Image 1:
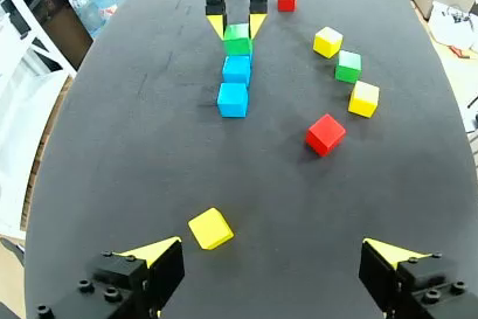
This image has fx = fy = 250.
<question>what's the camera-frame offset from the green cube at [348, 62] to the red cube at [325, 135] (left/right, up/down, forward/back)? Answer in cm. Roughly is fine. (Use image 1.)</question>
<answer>Left 4cm, down 10cm, back 4cm</answer>
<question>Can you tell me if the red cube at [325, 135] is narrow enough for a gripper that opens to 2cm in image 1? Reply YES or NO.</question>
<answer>NO</answer>
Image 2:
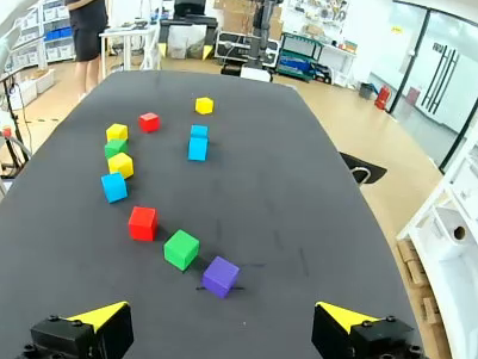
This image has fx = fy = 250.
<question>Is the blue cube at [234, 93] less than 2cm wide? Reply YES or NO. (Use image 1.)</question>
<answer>NO</answer>
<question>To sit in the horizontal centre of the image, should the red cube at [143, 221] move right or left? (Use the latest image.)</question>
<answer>Right</answer>
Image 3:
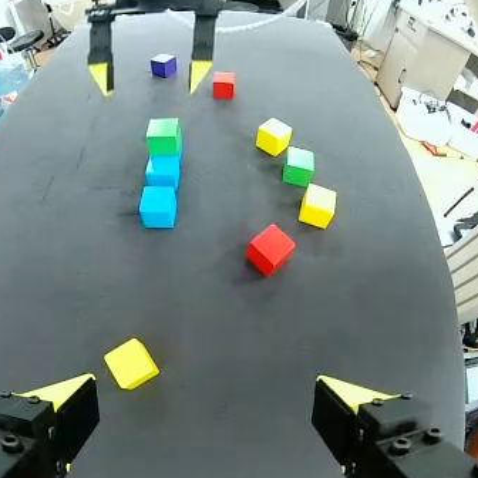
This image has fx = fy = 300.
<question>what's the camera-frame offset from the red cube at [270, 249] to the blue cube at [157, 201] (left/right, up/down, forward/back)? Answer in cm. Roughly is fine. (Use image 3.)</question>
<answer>Left 10cm, up 5cm, forward 2cm</answer>
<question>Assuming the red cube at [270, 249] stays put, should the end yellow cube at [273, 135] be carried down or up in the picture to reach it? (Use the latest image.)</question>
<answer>Down</answer>
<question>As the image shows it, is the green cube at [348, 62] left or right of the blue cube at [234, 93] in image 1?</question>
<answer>Right</answer>
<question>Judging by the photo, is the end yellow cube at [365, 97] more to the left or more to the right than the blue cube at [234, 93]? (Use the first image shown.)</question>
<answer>Right</answer>
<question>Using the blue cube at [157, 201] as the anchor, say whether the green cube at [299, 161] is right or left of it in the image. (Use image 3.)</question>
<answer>Right</answer>
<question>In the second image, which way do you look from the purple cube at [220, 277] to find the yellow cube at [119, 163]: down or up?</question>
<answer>Up</answer>
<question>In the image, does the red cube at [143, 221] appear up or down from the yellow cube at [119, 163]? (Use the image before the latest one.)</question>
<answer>Down</answer>
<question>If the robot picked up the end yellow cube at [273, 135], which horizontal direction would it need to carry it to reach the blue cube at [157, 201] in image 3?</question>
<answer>Left</answer>
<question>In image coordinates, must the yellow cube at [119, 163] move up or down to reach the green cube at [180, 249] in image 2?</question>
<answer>Down</answer>
